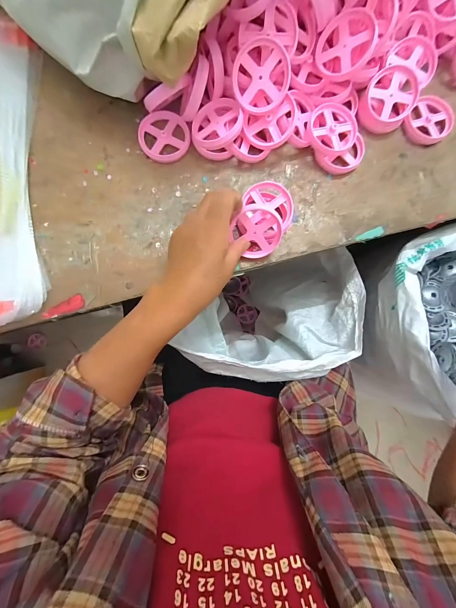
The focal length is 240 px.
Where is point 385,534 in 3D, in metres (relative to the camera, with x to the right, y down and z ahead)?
(0.116, 0.169, 0.179)

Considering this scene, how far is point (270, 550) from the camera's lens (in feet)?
0.62

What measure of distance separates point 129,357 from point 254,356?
0.31 metres

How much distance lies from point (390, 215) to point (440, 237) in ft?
0.39

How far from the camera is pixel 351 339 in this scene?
415 millimetres

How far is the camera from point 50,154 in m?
0.31

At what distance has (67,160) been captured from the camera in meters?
0.31

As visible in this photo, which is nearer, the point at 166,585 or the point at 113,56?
the point at 166,585

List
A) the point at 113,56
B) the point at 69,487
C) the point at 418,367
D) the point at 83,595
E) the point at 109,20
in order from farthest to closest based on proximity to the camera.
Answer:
the point at 418,367 → the point at 113,56 → the point at 109,20 → the point at 69,487 → the point at 83,595

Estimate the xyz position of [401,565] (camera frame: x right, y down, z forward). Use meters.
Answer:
(0.117, 0.176, 0.164)

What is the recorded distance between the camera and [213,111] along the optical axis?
306 mm

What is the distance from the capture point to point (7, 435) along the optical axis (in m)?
0.21

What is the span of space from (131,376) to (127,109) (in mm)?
338

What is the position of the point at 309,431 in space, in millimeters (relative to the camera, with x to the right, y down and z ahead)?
(98, 155, 295)

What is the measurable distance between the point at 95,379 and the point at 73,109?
34.6cm

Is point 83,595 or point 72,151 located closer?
point 83,595

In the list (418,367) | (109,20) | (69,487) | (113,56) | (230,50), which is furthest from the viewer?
(418,367)

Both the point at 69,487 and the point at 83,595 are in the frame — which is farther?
the point at 69,487

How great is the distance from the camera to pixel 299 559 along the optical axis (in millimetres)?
177

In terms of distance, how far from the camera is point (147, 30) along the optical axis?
0.678 feet

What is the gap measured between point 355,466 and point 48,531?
25.4 centimetres

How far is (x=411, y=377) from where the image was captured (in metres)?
0.36

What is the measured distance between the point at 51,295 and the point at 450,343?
607 millimetres
